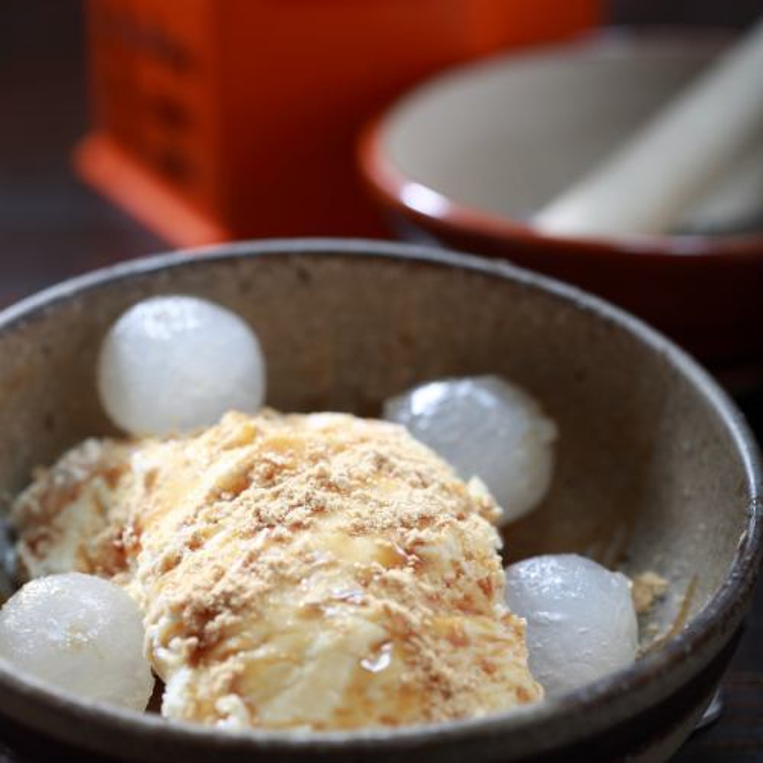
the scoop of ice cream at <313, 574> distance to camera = 0.28 meters
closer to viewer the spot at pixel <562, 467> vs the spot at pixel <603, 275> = the spot at pixel <562, 467>
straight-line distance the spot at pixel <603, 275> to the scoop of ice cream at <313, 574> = 0.16 meters
